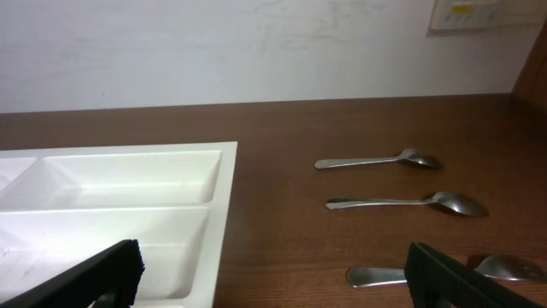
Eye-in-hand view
Which side would I find the spoon handle at (326, 163) on relative to my fingers, left or right?
(A) left (B) right
(B) right
Going 22 cm along the direction the fingers point: short of the spoon handle at (326, 163) still?
(A) Yes (B) No
(A) Yes
